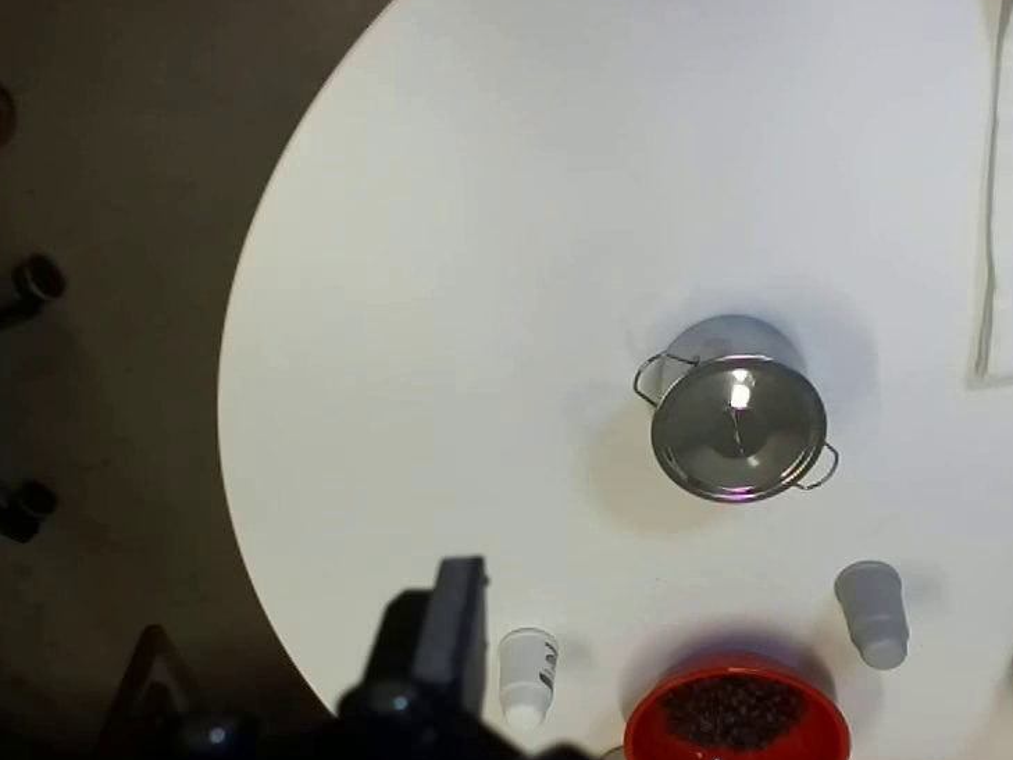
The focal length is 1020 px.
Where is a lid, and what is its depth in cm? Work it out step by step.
Location: (742, 413)
Edge pixels: (652, 429), (824, 429)
Apparent size = 824 − 652 = 172 px
True size ≈ 9.7 cm
Depth = focal length × true size / apparent size = 1020 × 9.7 / 172 = 57.5 cm
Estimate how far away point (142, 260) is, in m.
1.526
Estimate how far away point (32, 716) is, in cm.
217.3
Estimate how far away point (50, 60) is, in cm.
136.4
